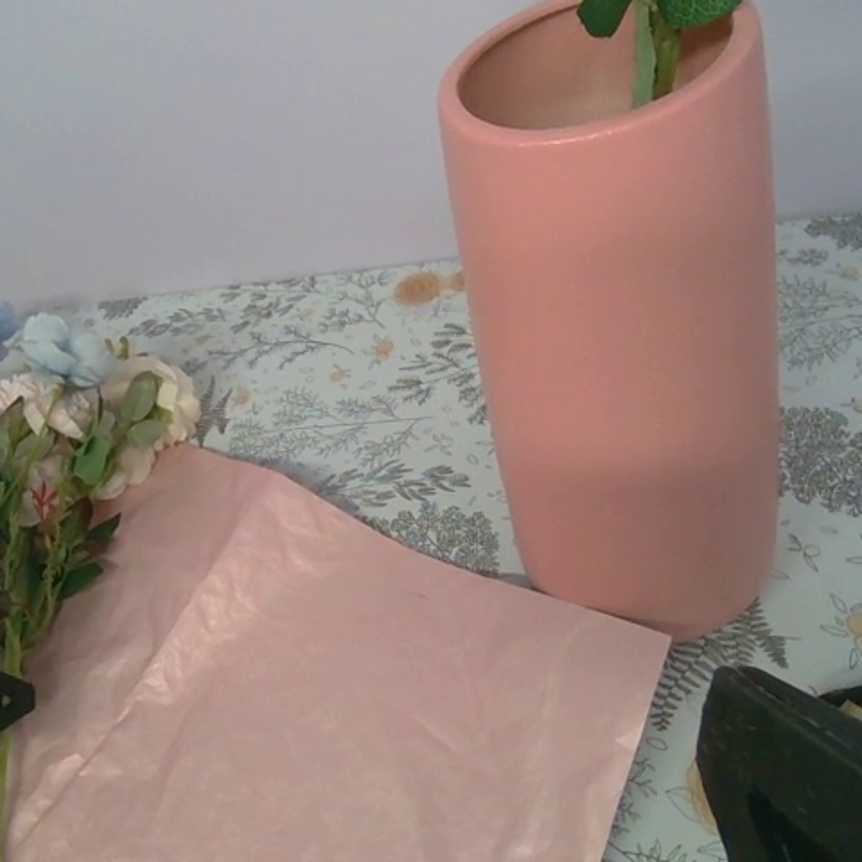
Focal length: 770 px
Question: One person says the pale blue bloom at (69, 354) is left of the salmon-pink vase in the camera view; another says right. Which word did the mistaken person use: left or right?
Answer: Right.

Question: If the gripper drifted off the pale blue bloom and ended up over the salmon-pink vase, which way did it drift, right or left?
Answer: Right.

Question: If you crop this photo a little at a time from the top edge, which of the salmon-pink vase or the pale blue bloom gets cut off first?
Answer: The salmon-pink vase.

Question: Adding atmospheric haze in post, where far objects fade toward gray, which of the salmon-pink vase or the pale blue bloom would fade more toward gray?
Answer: The pale blue bloom.

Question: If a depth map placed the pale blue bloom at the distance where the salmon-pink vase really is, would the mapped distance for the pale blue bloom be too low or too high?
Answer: Too low.

